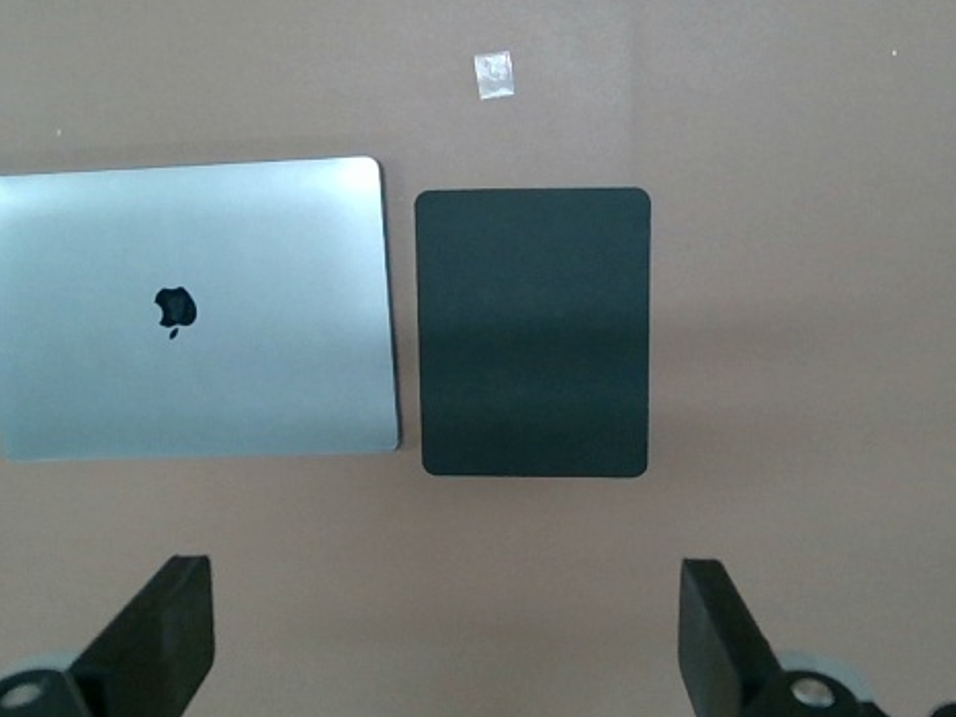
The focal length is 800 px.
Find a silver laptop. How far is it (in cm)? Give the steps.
Location: (185, 310)
Endpoints: (174, 169), (189, 455)
Size in pixels = sqrt((189 - 174)^2 + (455 - 169)^2) = 286 px
Physical size: about 20.8 cm
Depth = focal length * physical size / size in pixels = 800 * 20.8 / 286 = 58.2 cm
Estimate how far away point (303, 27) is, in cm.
53.9
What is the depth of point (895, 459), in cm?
55.6
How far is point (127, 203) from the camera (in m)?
0.556
